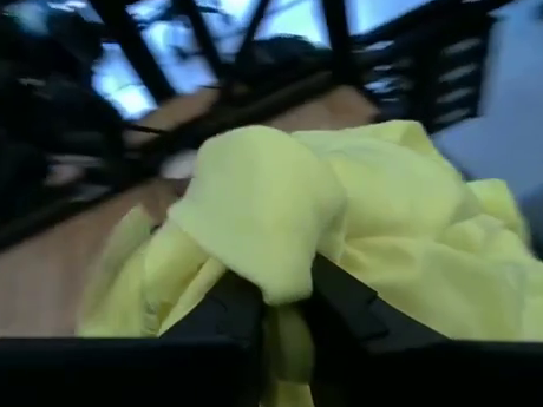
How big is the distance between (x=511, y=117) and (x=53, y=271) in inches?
59.96

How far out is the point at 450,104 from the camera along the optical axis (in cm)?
66.3

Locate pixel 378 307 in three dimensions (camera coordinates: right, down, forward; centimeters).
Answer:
(1.9, 1.9, 7.1)

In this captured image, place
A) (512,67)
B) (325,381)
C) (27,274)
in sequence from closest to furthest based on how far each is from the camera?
1. (325,381)
2. (27,274)
3. (512,67)

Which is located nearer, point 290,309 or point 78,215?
point 290,309

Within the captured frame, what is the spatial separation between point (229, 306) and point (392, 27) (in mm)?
640

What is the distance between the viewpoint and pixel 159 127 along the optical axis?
2.069 ft

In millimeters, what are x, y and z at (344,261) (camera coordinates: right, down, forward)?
(20, 16, 110)

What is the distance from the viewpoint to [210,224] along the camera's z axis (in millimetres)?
92

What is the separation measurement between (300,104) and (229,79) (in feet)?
0.387

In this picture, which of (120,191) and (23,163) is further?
(120,191)

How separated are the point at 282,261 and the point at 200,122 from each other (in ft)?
1.748

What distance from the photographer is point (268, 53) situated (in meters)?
0.656

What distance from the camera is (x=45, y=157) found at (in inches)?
13.63

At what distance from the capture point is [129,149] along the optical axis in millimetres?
585

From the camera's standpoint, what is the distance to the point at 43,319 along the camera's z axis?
467mm

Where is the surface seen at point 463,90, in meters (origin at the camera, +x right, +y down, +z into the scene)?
(0.312, -0.185, 0.651)

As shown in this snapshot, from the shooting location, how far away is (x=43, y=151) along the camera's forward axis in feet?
1.121

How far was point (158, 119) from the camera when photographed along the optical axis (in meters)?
0.652

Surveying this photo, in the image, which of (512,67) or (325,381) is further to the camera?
(512,67)

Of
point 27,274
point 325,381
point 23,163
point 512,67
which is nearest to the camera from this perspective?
point 325,381

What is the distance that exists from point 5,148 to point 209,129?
0.284m
